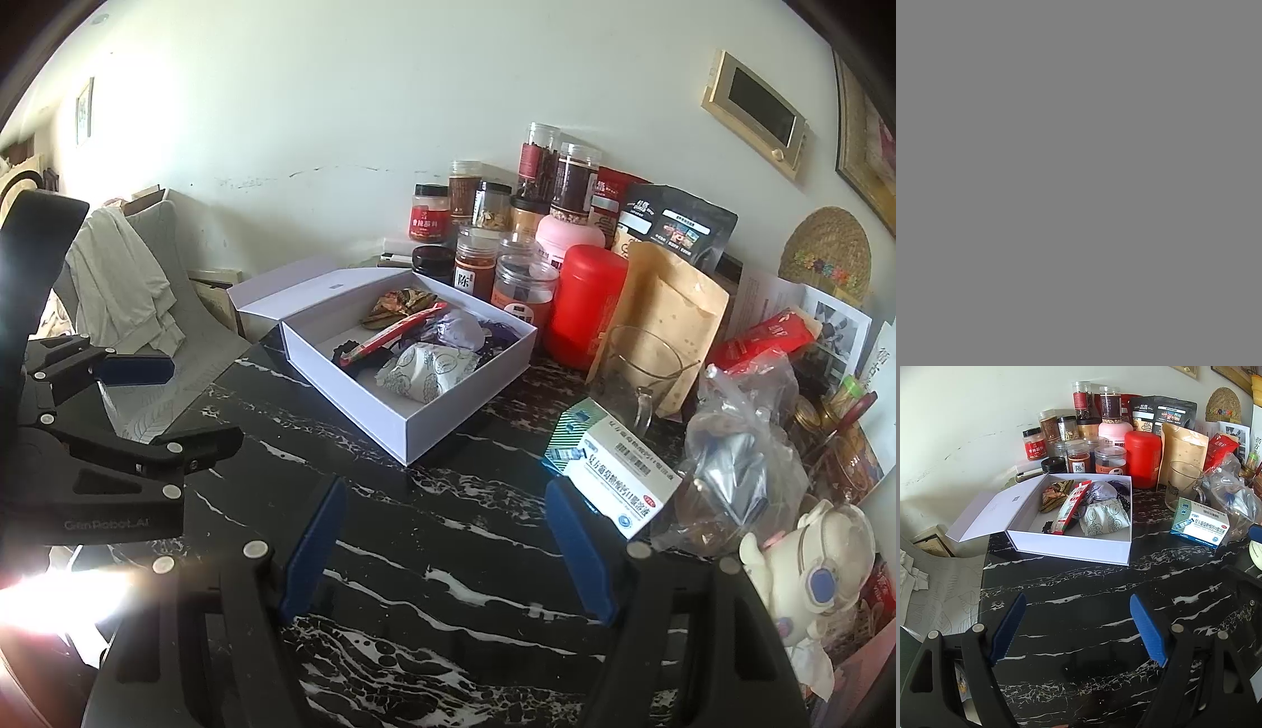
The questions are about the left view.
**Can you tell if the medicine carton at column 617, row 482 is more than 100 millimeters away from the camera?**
Yes.

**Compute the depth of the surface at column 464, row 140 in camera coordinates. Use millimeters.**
514 millimeters.

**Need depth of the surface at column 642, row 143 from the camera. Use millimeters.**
410 millimeters.

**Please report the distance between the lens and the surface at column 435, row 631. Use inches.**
8.1 inches.

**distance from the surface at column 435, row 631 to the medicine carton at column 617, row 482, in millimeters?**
185 millimeters.

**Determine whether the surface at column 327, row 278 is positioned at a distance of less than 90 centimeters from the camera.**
Yes.

